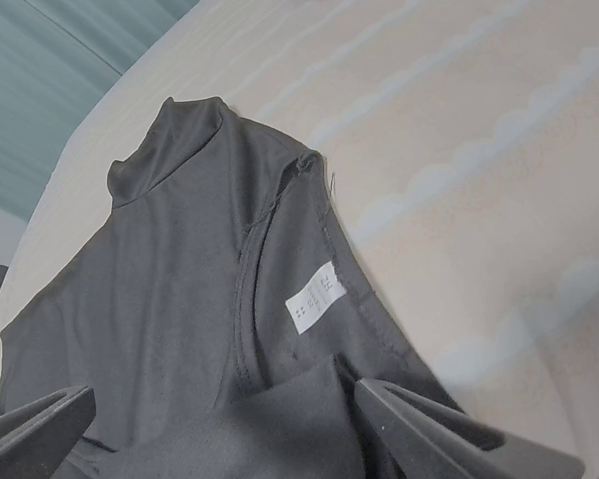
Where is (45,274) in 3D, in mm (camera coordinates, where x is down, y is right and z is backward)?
(63, -436, -368)

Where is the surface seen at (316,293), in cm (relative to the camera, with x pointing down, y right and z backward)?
(2.6, 0.8, -13.8)

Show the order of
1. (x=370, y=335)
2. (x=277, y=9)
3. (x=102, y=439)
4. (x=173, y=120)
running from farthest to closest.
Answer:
(x=277, y=9), (x=173, y=120), (x=102, y=439), (x=370, y=335)

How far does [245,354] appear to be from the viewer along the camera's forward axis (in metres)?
0.14

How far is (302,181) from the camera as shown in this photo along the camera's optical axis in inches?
6.93

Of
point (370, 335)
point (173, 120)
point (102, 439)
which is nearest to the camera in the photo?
point (370, 335)

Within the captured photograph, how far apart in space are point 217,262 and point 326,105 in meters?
0.14

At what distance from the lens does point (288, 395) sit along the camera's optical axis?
0.11 meters

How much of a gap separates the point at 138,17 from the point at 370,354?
167.2cm

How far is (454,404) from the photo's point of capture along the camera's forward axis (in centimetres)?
9.6

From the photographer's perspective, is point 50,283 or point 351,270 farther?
point 50,283

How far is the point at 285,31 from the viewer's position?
30.6 cm

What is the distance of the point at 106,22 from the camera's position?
100.2 cm

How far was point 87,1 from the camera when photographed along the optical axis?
2.900 feet

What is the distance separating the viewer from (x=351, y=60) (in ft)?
0.72

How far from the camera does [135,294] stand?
0.21 metres

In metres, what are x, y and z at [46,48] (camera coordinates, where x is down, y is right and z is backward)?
(-1.059, -1.251, -0.946)

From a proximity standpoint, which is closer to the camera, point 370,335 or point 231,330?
point 370,335

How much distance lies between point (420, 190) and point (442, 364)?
0.267 feet

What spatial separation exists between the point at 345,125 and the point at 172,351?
18.7 cm

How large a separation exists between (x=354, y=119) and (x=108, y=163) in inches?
17.74

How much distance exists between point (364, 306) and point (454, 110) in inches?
4.84

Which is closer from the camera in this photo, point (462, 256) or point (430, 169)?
point (462, 256)
